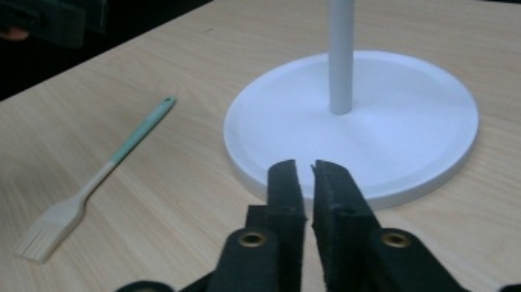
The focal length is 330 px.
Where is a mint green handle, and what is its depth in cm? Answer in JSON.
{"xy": [162, 110], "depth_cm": 34.4}
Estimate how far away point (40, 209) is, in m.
0.275
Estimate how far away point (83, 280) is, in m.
0.217
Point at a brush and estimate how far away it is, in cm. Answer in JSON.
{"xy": [54, 225], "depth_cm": 24.9}
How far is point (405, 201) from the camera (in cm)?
21.7
